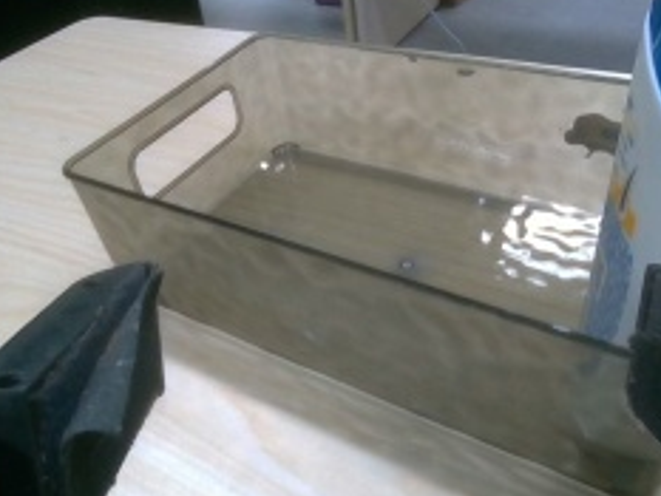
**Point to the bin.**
(347, 296)

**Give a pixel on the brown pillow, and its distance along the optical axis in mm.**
I can't see the brown pillow here.

